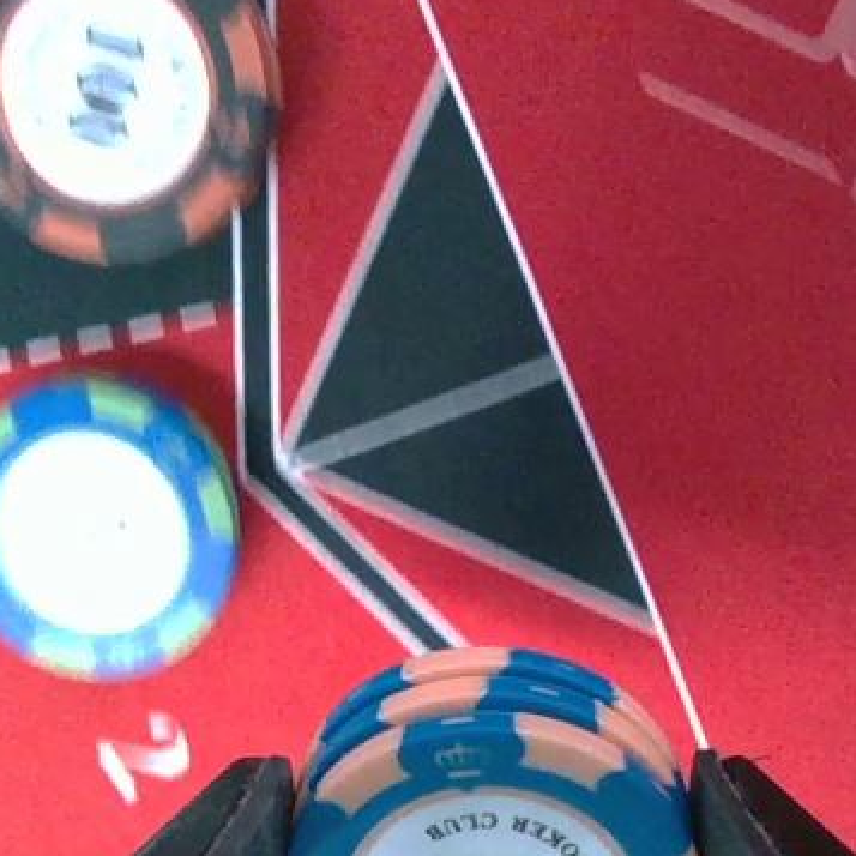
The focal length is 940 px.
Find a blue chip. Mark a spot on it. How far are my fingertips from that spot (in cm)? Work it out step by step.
Where the fingertips would meet: at (490, 812), depth ≈ 9.5 cm
Blue chip: at (92, 516), depth ≈ 12.6 cm
Ahead = object depth - fingertip depth = 12.6 - 9.5 = 3.1 cm
Right of the fingertips ≈ -5.3 cm
Down from the fingertips ≈ -2.9 cm
Straight-line distance = √(ahead² + right² + down²) = √(3.1² + (-5.3)² + (-2.9)²) = 6.8 cm
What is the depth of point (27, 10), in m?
0.111
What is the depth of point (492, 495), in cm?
13.4
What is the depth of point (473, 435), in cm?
13.3
